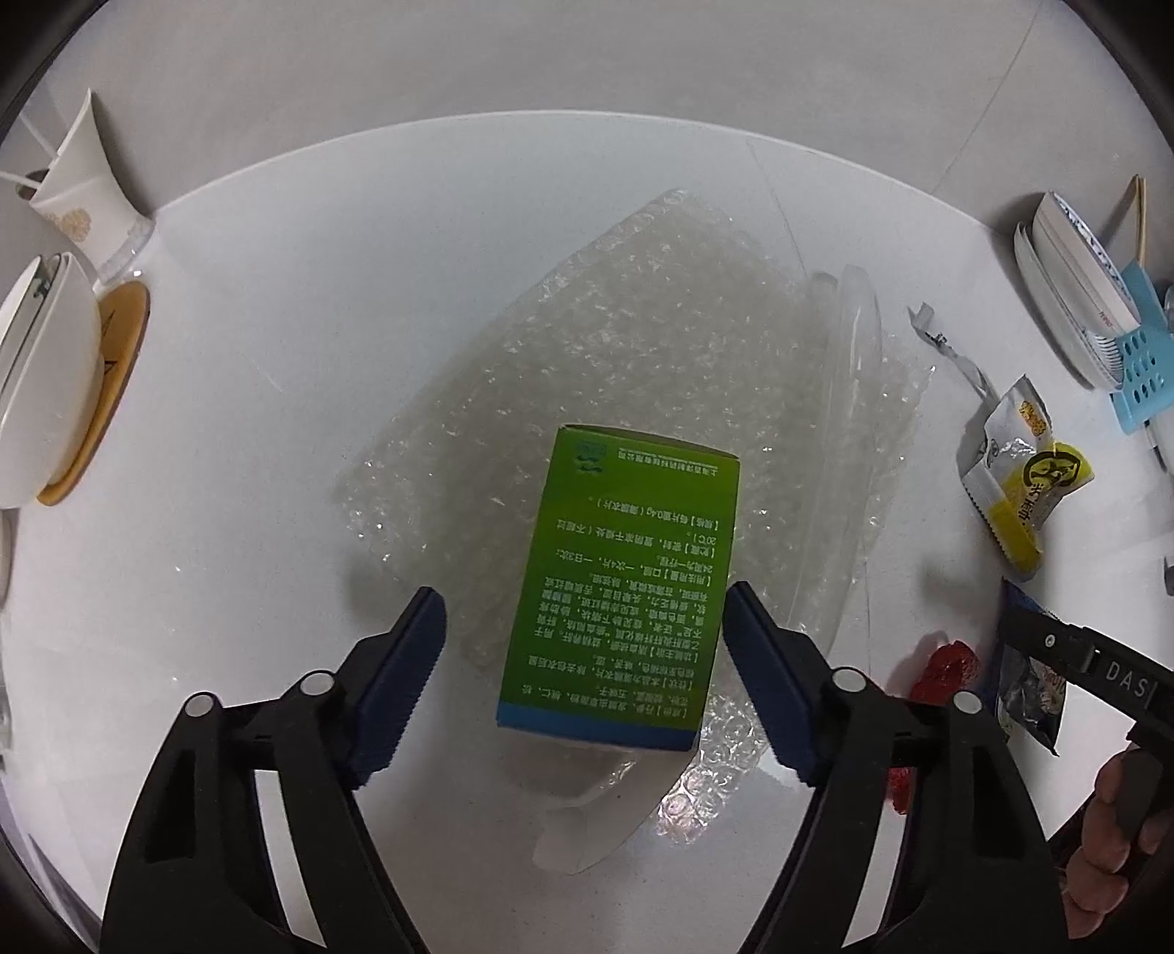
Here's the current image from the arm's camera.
Going by the picture alone, is the bubble wrap at pixel (670, 326) up or down from the green box at pixel (617, 621)? One word. up
if the fingers only open to 20 millimetres, is the green box at pixel (617, 621) too wide for them? True or false? true
When the green box at pixel (617, 621) is moved over to the bubble wrap at pixel (670, 326), does it end up farther from the camera or closer to it? farther
